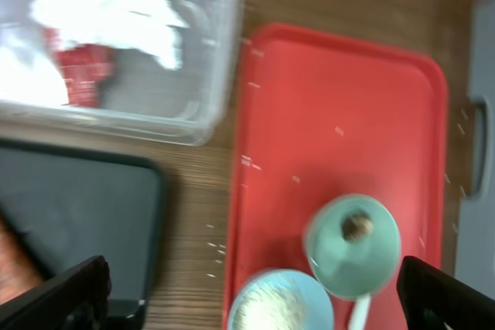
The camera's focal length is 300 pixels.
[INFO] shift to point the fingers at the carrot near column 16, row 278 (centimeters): 23 to the left and 15 down
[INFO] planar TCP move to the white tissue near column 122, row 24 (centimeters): 14 to the left and 7 up
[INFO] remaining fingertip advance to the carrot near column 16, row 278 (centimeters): 13
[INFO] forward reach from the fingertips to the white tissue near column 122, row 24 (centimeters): 27
